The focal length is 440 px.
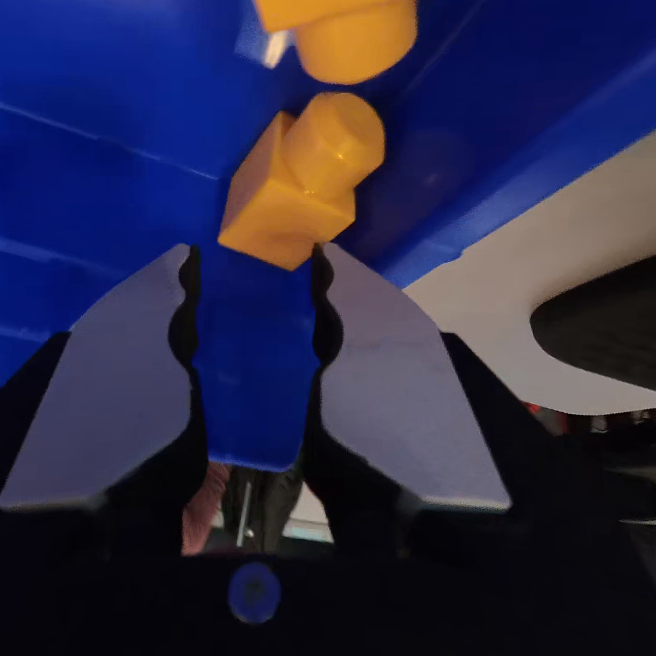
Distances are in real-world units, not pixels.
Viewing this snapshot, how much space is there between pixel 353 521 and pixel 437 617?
0.014 meters

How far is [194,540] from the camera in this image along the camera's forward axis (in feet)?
2.401

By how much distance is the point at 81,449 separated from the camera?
0.213 ft

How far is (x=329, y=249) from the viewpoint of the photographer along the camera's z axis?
12.1 cm

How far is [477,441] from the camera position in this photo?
0.077 m

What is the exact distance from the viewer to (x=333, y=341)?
0.098m

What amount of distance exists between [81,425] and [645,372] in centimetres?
30.5

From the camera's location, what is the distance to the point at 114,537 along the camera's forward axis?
0.189 feet

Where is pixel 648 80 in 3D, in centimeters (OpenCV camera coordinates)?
(5.0, -4.0, 7.6)

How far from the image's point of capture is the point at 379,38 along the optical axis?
0.288ft

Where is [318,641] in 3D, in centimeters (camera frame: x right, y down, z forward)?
(-0.2, 3.2, 4.9)

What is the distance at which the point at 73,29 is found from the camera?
0.108m

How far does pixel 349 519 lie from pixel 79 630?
0.112ft

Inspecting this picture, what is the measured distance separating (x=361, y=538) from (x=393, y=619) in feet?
0.034

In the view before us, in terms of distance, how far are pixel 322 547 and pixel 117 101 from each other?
3.926 m

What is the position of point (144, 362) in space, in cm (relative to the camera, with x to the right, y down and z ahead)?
(-3.6, 0.6, 8.1)

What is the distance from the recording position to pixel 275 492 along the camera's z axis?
191.1 cm
